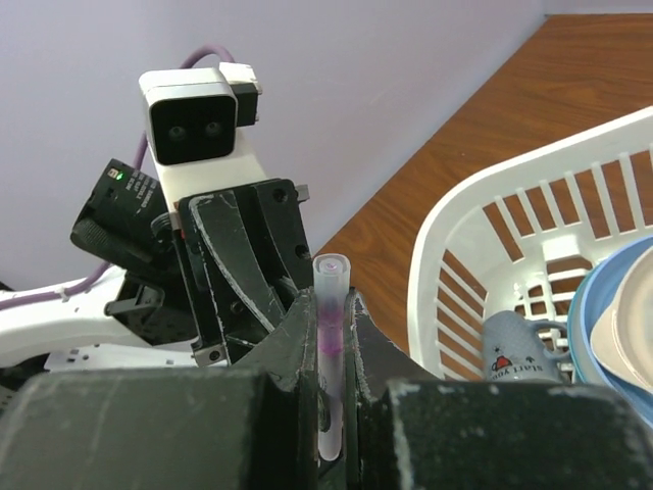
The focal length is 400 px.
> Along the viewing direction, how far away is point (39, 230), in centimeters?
60.3 centimeters
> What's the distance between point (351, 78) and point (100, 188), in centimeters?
52.8 centimeters
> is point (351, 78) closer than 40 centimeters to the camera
no
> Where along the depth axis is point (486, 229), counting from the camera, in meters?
0.428 meters
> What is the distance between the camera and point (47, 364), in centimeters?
42.1 centimeters
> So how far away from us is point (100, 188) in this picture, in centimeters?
24.8 centimeters
